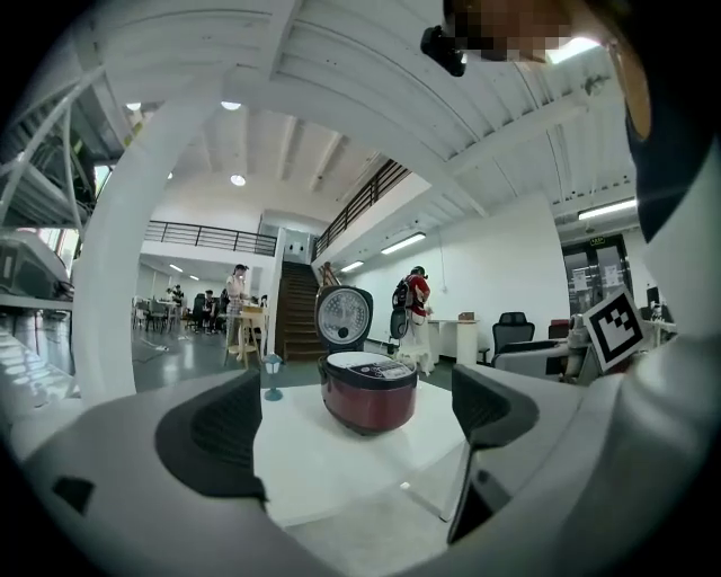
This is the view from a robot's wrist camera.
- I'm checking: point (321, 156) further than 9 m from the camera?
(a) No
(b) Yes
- (a) No
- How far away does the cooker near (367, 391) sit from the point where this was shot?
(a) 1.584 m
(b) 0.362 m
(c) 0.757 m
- (b) 0.362 m
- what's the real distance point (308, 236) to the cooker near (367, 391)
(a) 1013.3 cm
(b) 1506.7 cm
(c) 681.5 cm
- (c) 681.5 cm
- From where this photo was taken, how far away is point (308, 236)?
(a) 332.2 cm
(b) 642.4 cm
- (b) 642.4 cm
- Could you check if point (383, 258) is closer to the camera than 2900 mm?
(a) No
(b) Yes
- (a) No
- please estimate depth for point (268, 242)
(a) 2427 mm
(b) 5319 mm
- (b) 5319 mm
